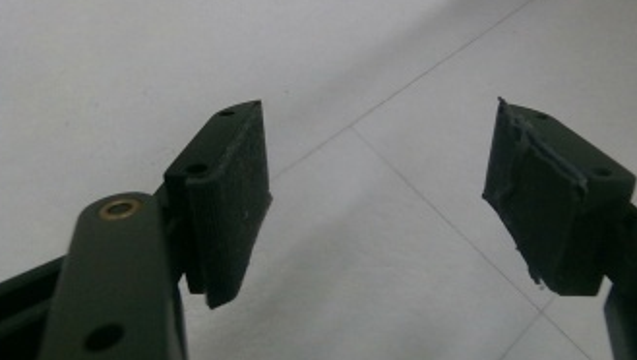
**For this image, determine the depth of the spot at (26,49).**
17.9 cm

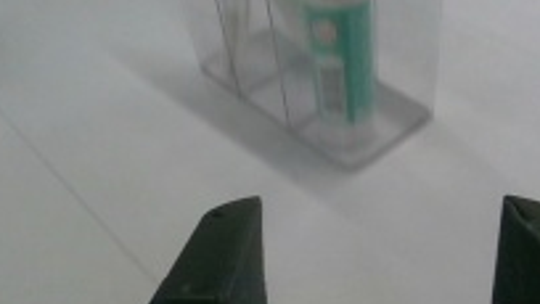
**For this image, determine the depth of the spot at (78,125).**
31.6 cm

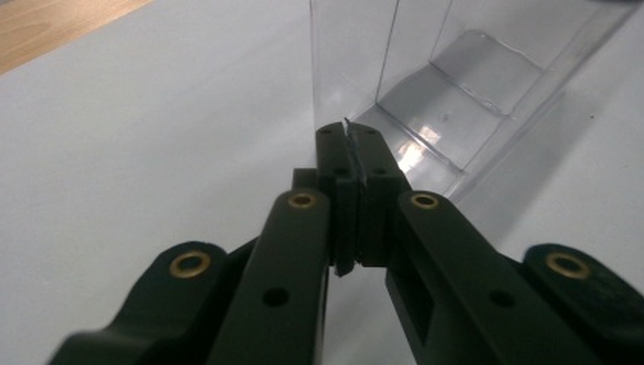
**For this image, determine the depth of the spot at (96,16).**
21.7 cm

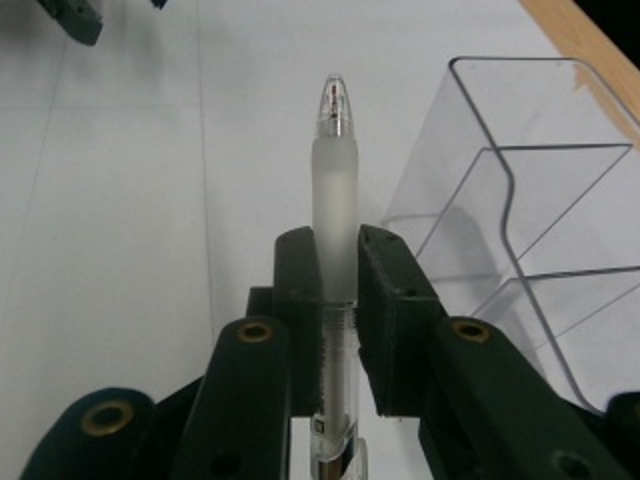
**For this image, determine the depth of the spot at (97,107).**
26.9 cm

